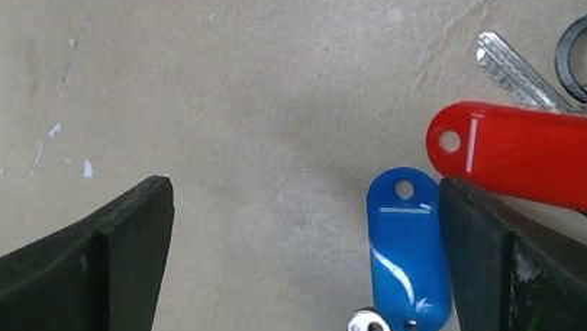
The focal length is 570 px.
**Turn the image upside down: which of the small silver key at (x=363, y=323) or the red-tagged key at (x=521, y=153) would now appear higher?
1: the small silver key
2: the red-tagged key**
1: the small silver key

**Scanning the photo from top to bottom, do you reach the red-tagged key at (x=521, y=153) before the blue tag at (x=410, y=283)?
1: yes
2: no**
1: yes

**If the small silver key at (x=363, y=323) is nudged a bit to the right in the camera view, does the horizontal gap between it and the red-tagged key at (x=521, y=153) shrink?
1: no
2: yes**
2: yes

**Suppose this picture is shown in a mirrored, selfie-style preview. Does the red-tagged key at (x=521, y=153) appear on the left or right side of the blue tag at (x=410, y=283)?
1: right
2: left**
2: left

